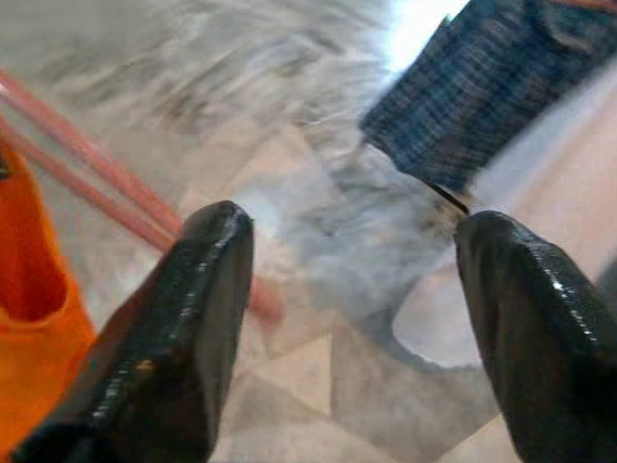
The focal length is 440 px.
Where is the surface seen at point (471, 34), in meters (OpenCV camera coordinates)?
(0.213, -0.258, 0.558)

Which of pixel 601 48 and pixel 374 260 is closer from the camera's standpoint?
pixel 601 48

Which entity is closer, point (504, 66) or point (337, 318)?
point (504, 66)

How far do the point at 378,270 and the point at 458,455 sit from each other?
408 millimetres

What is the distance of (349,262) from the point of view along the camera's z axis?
3.384 ft

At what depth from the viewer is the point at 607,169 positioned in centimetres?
51.9

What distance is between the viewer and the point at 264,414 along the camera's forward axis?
79.8 cm

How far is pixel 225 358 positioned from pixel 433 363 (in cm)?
93.6

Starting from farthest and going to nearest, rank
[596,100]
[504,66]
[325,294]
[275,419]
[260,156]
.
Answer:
[260,156], [325,294], [275,419], [504,66], [596,100]

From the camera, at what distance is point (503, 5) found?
529mm

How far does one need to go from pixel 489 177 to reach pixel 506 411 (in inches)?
21.80

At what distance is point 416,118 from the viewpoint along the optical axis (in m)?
0.644

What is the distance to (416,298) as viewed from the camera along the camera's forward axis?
2.587 feet

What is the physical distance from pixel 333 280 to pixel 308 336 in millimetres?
149

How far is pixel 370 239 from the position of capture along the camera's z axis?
3.587 feet

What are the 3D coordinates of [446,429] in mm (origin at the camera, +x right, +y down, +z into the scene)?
(269, 387, 860)

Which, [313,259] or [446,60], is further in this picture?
[313,259]

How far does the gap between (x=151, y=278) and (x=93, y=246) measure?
2.985ft

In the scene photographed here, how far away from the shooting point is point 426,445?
2.740 feet

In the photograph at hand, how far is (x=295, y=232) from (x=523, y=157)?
0.598 metres

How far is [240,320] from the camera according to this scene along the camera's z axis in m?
0.090

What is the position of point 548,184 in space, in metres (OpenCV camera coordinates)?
(0.291, -0.057, 0.522)

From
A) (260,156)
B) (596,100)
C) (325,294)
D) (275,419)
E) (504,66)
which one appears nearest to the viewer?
(596,100)
